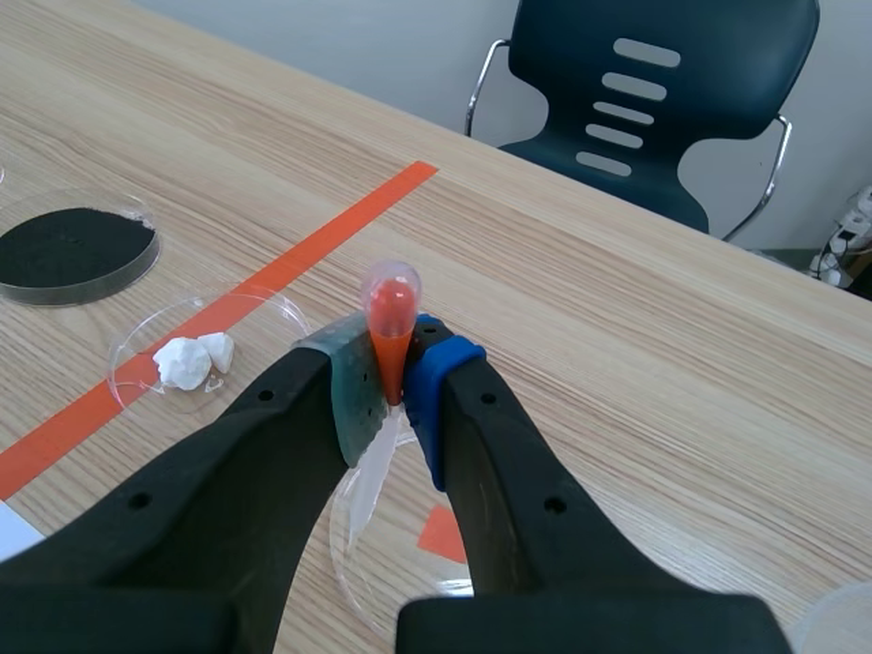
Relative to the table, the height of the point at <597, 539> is 15.6 centimetres.
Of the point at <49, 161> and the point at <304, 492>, the point at <49, 161> is lower.
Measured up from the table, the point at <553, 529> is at 15.5 centimetres.
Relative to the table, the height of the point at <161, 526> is 15.1 centimetres.
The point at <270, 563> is 12.7 centimetres above the table.
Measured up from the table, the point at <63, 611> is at 16.0 centimetres.
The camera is 21.4 centimetres above the table.
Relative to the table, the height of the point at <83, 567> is 15.3 centimetres.
